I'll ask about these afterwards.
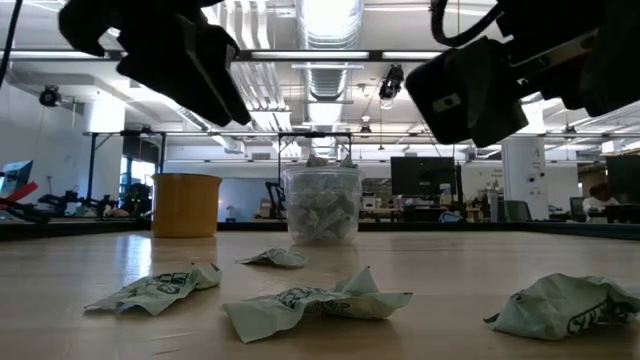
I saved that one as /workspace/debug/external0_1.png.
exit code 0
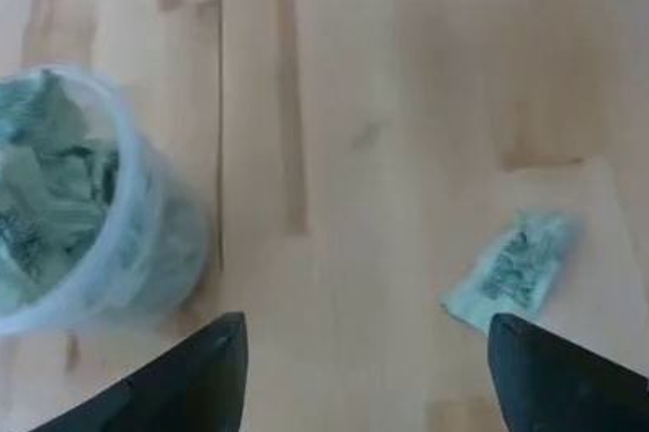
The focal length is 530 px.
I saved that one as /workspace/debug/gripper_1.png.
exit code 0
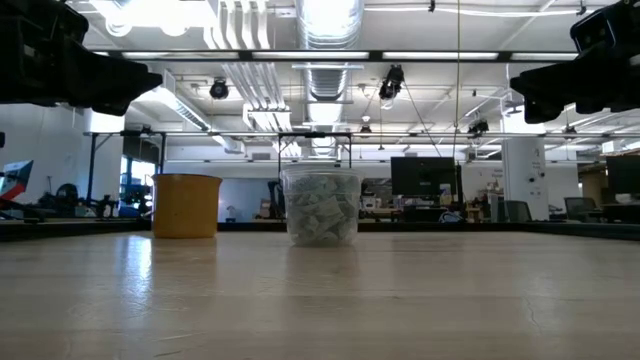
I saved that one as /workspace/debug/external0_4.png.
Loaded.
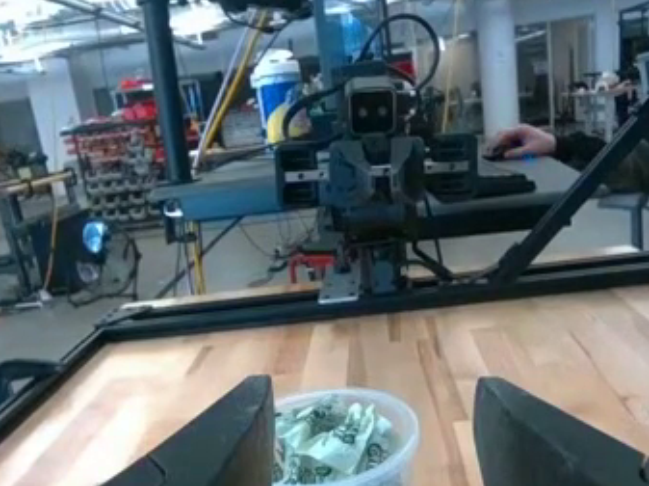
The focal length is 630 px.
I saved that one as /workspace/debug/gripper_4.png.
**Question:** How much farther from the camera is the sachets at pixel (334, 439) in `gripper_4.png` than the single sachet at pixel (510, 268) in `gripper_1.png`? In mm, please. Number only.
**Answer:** 80

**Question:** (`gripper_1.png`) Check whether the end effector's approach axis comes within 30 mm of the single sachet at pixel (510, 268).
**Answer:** Nope.

